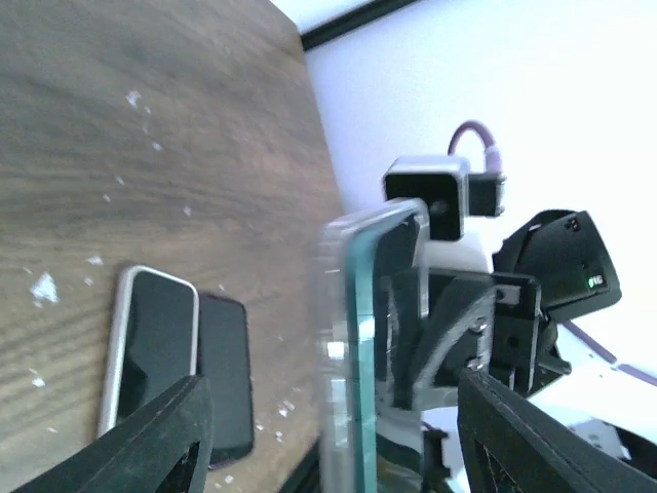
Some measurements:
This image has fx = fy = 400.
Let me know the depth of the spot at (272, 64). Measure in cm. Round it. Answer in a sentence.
The spot at (272, 64) appears at a camera distance of 67 centimetres.
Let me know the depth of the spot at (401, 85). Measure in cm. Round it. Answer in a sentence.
The spot at (401, 85) appears at a camera distance of 82 centimetres.
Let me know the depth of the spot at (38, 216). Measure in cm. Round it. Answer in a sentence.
The spot at (38, 216) appears at a camera distance of 27 centimetres.
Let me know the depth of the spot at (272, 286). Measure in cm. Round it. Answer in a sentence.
The spot at (272, 286) appears at a camera distance of 51 centimetres.
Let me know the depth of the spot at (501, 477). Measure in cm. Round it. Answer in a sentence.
The spot at (501, 477) appears at a camera distance of 8 centimetres.
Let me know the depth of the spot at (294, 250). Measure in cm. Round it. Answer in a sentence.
The spot at (294, 250) appears at a camera distance of 59 centimetres.
